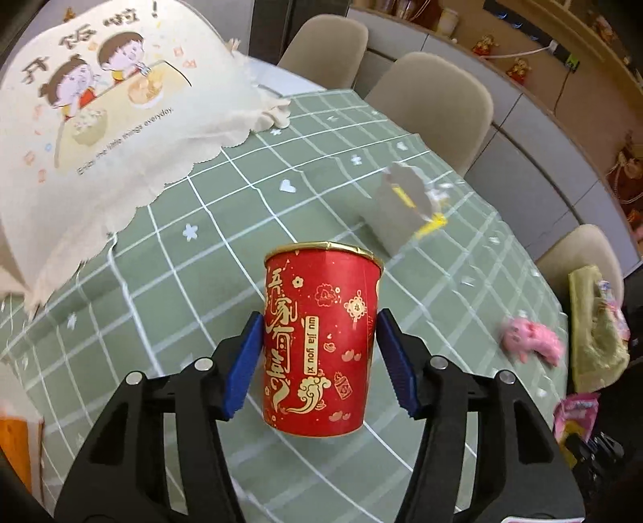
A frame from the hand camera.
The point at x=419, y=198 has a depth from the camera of 172 millimetres.
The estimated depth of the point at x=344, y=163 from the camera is 273 millimetres.
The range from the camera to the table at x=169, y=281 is 165 millimetres.
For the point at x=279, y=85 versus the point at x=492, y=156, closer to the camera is the point at x=279, y=85.
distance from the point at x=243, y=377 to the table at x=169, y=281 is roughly 125 millimetres
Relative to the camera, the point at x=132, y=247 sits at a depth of 170 millimetres.
